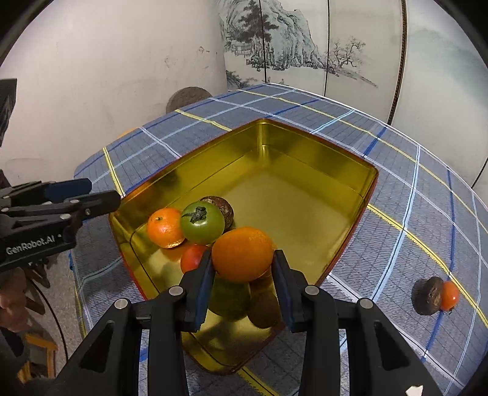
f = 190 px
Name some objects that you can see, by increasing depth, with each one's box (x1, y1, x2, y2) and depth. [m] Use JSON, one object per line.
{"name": "green round fruit", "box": [208, 273, 251, 321], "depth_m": 0.117}
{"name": "green tomato", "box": [180, 201, 225, 245], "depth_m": 0.135}
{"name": "red tomato", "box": [180, 245, 208, 274], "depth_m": 0.140}
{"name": "dark brown mushroom", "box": [200, 196, 234, 232], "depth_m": 0.180}
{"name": "gold metal tray", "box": [109, 119, 378, 374], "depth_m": 0.211}

